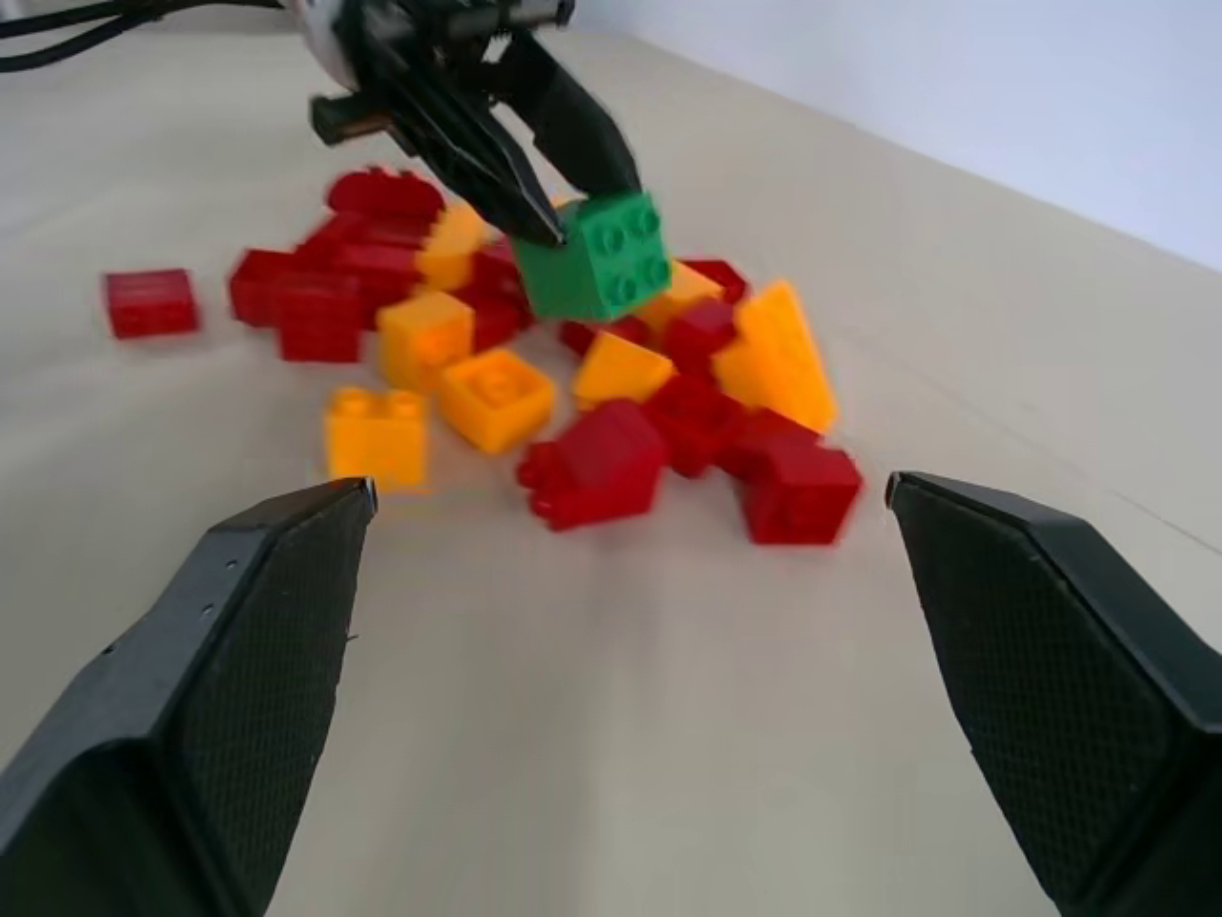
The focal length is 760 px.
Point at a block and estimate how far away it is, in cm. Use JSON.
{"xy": [600, 255], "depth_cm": 23.8}
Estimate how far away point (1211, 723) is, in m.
0.06
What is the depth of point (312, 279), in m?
0.29
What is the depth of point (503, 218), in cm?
23.2
